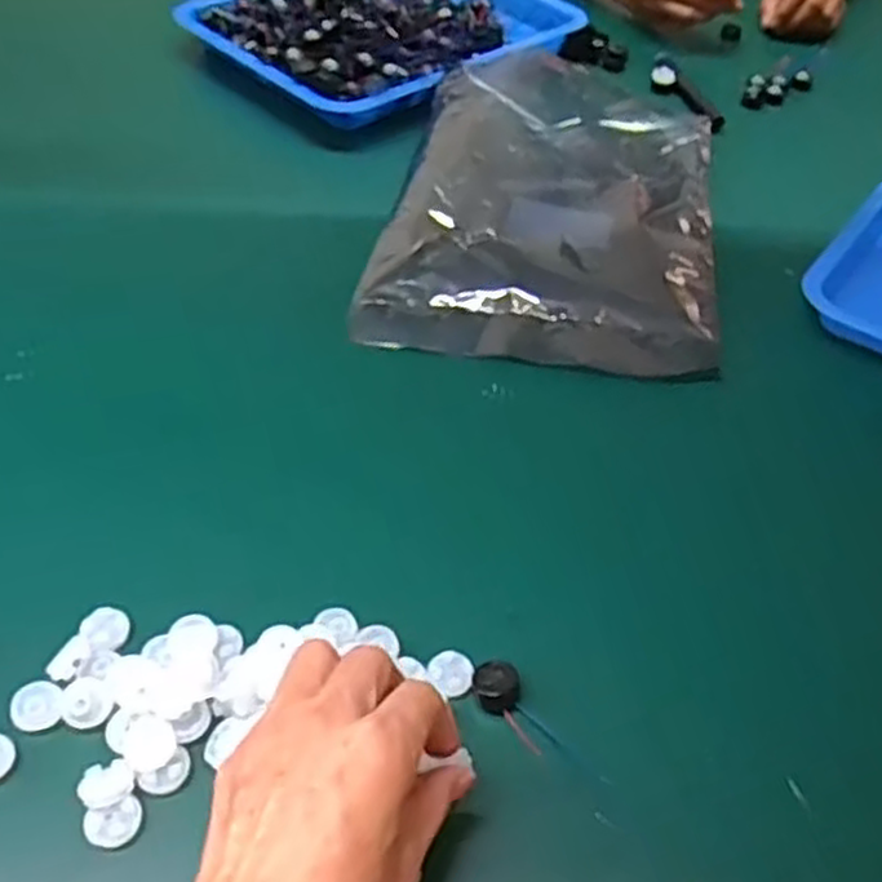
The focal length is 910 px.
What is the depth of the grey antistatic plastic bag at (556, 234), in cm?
69.3
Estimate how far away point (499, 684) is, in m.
0.41
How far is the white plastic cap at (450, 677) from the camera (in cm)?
42.2
